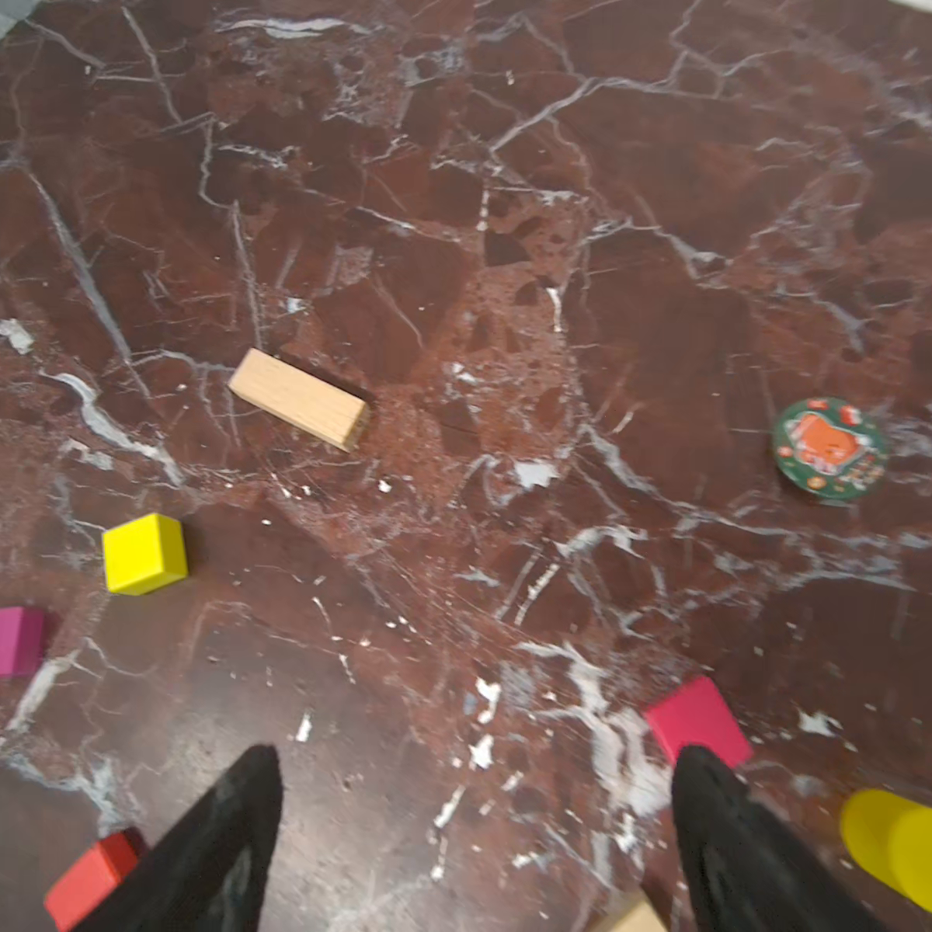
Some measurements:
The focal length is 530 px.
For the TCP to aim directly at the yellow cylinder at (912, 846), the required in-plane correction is 6.1 inches to the right and 4.1 inches down.
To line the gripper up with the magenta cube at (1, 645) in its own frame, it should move 9.0 inches to the left and 4.0 inches down.
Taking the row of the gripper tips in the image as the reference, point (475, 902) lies below it.
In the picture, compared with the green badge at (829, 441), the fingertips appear lower.
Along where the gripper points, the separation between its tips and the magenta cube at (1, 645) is 5.3 inches.
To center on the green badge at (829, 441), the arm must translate right.
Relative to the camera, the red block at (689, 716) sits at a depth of 8.5 inches.
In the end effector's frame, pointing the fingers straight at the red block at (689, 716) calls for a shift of 3.6 inches to the right and 3.7 inches down.
